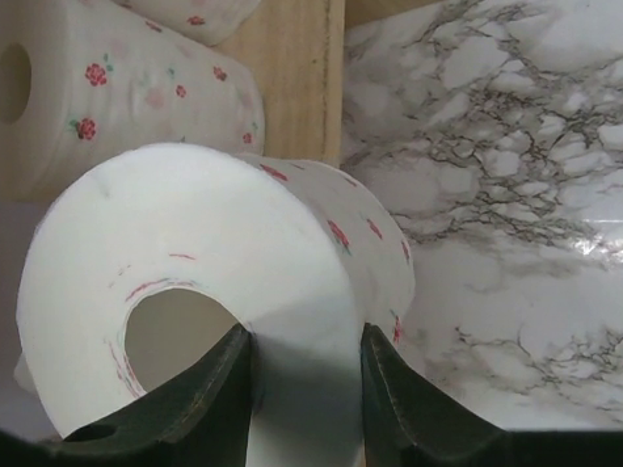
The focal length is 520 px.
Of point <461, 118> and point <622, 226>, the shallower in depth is point <622, 226>.
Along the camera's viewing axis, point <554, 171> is 0.404 metres out.
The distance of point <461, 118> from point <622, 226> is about 0.161 metres.
